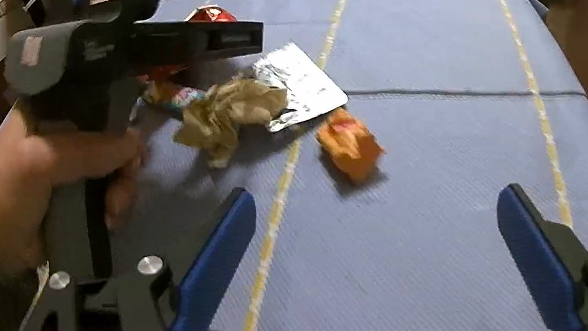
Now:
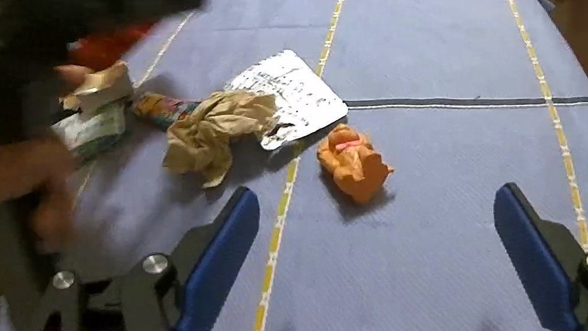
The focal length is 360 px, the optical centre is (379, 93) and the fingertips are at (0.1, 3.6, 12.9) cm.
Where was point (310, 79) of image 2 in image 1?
[312, 71]
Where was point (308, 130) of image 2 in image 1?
[308, 115]
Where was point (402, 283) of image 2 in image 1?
[394, 257]
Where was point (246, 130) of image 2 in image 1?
[257, 120]
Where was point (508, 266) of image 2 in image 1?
[504, 254]
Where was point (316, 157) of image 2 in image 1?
[316, 139]
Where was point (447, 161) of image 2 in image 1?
[439, 152]
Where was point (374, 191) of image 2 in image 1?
[369, 171]
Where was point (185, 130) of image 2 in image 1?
[199, 110]
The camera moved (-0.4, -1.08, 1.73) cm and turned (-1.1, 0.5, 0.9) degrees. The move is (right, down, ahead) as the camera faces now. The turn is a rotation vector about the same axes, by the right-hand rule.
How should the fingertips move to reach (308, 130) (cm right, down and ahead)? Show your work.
In image 1: (308, 115)
Lens distortion: small
With the camera's turn undone = (308, 115) rotated by (1.1, -0.5, -0.9) degrees = (305, 109)
Parallax in y = 109 - 130 = -21 px
Pixels from centre = 109 - 93 = 16 px
Depth = (focal length * move down - pixels from centre * move ahead) / parallax = (360 * (-1.08) - 16 * 1.73) / (-21) = (-388.8 - 27.68) / (-21) = -416.48 / (-21) = 19.8 cm
Right of the camera = (x - centre x) * depth / focal length = (308 - 379) * 19.8 / 360 = -3.9 cm
Down from the camera = (y - centre y) * depth / focal length = (130 - 93) * 19.8 / 360 = 2.0 cm
From the fingertips = (right, down, depth) - fingertips = (-3.9, 2.0, 19.8) - (0.1, 3.6, 12.9) = (-4.0, -1.6, 6.9) cm
Between the fingers? no
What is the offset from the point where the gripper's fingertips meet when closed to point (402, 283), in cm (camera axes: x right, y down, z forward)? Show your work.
In image 1: (394, 257)
Lens distortion: too large to triangulate
Depth by eye ≈ 14.6 cm
Right of the camera ≈ 1.0 cm
Down from the camera ≈ 8.6 cm
From the fingertips = (right, down, depth) - fingertips = (1.0, 8.6, 14.6) - (0.1, 3.6, 12.9) = (0.9, 5.0, 1.7) cm
Between the fingers? no
